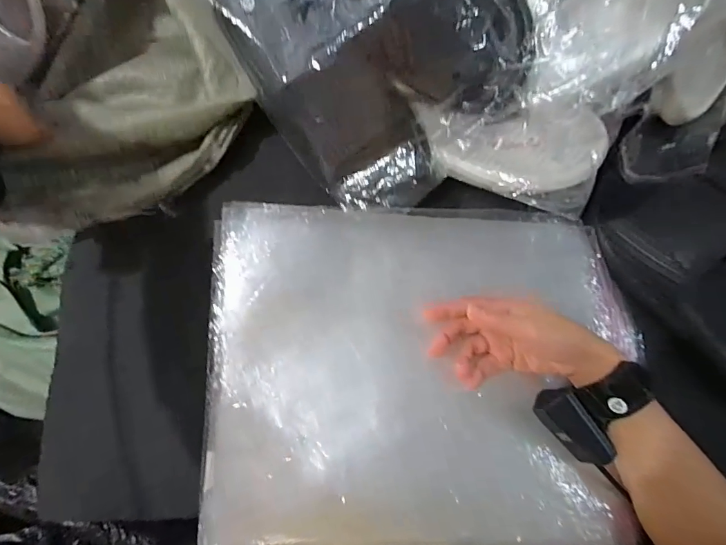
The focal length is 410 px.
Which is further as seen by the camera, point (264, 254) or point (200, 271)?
point (200, 271)

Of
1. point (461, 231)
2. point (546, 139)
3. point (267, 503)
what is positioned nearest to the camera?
point (267, 503)

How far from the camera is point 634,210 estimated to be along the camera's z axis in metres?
0.427

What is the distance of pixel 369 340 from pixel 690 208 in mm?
337

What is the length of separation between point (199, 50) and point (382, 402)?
39.7 cm

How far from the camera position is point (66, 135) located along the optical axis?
1.254 feet

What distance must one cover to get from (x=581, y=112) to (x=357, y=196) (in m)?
0.209

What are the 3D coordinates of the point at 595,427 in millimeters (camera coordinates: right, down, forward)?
(199, 134, 358)

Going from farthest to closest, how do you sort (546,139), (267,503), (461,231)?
(461,231), (546,139), (267,503)

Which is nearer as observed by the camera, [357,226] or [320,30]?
[320,30]

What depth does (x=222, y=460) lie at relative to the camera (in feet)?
1.122

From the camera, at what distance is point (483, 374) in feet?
1.251

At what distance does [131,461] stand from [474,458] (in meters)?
0.317

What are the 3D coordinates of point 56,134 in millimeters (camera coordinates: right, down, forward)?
(-294, -132, 378)

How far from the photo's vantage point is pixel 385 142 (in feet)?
1.225

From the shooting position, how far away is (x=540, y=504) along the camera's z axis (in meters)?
0.353

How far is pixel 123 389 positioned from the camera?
0.382 meters

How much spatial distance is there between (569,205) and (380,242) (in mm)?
168

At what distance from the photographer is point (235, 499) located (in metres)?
0.330

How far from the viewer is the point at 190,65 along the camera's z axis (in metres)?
0.446

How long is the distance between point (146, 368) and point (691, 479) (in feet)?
1.604

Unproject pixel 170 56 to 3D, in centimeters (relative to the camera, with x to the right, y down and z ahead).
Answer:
(-21.6, -23.9, 45.0)

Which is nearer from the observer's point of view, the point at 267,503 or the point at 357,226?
the point at 267,503
